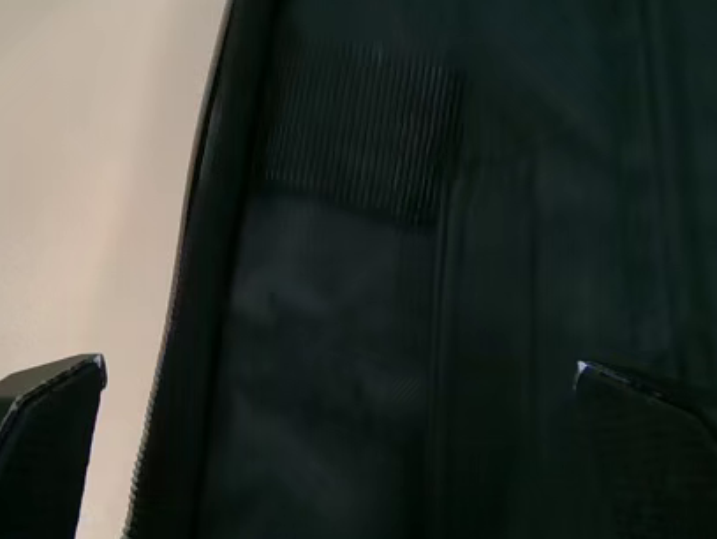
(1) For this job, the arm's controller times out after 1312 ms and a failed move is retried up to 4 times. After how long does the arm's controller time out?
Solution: The arm's controller times out after 1312 ms.
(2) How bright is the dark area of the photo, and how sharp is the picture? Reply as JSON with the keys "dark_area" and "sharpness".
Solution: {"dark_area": "very dim", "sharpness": "somewhat blurry"}
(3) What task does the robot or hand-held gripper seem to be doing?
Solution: Handling a dark fabric item
(4) If I'm looking through this camera, how far away is the spot at [420, 340]? A rough figure will do. Reply in plain English.
Solution: Somewhere near 14 centimeters.
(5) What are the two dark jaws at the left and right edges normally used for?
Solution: They are normally used to grasp and hold things.
(6) camera to point [383, 365] longer than camera to point [206, 536]? Yes or no?
Solution: Yes.
